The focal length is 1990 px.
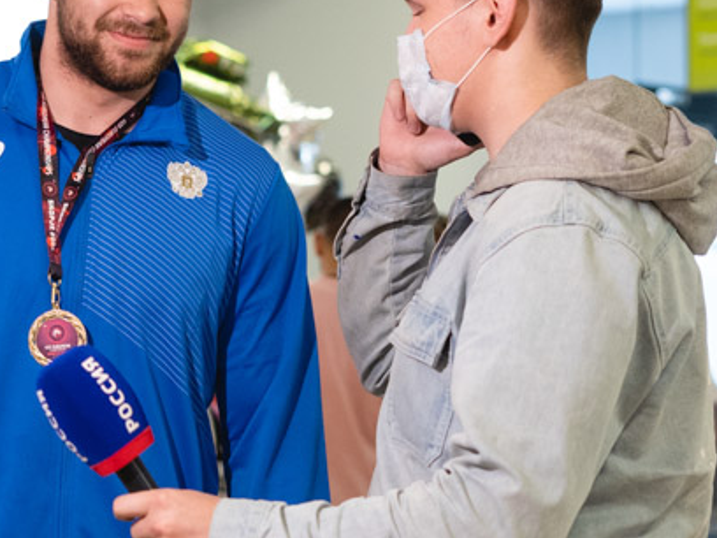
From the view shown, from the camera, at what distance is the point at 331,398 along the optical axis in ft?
18.6

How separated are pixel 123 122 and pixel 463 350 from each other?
794mm

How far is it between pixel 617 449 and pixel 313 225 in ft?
14.6

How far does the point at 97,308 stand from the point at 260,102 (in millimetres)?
7151

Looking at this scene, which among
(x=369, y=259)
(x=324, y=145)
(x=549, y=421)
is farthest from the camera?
(x=324, y=145)

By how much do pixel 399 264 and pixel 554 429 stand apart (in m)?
0.46

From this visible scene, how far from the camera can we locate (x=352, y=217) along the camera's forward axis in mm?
2200

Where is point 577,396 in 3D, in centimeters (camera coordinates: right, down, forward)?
(19, 11, 174)

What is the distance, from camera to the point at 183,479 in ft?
7.51

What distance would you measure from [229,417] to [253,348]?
0.09m

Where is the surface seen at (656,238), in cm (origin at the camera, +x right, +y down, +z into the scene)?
(28, -3, 188)

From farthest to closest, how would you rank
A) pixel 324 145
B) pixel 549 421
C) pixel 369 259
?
1. pixel 324 145
2. pixel 369 259
3. pixel 549 421

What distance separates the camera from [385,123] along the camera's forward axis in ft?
7.02

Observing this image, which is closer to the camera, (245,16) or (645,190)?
(645,190)

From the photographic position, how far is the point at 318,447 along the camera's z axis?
2446 mm

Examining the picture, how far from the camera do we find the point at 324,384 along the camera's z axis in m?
5.67

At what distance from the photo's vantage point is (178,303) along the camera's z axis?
2.34 m

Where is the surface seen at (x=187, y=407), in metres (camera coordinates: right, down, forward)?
(-0.20, 0.16, 2.32)

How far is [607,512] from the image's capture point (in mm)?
1878

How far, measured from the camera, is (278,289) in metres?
2.44

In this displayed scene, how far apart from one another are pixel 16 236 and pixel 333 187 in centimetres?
450

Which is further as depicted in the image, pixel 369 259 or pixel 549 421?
pixel 369 259
